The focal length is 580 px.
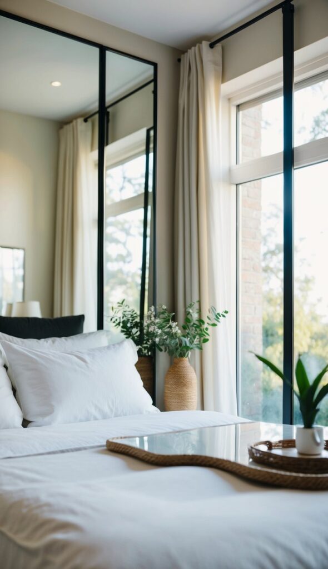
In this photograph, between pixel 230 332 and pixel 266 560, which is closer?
pixel 266 560

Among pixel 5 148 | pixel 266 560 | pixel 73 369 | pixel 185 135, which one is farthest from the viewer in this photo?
pixel 185 135

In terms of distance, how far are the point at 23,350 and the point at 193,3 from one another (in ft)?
7.93

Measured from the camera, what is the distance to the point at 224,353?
375 centimetres

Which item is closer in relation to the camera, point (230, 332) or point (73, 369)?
point (73, 369)

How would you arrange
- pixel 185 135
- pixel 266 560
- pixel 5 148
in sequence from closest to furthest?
pixel 266 560, pixel 5 148, pixel 185 135

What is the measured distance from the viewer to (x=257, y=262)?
3.88 m

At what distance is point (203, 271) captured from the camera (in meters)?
3.86

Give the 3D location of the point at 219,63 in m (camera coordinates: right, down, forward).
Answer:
(0.38, -1.51, 3.94)

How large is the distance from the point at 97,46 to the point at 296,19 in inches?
50.5

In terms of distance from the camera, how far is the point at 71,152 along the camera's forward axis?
359 centimetres

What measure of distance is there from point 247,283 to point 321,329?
0.74 m

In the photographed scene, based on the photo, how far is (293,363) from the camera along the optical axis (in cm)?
341

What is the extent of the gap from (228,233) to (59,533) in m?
2.96

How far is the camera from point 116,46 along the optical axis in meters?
3.90

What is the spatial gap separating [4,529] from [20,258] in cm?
219

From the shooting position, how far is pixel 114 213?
12.5ft

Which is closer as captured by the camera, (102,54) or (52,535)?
(52,535)

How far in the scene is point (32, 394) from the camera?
248 cm

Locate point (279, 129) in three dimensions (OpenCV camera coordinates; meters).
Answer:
(0.75, -1.01, 3.73)

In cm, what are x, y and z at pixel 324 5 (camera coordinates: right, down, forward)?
(91, -157, 325)

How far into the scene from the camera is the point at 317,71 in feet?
11.4

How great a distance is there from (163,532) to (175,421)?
48.1 inches
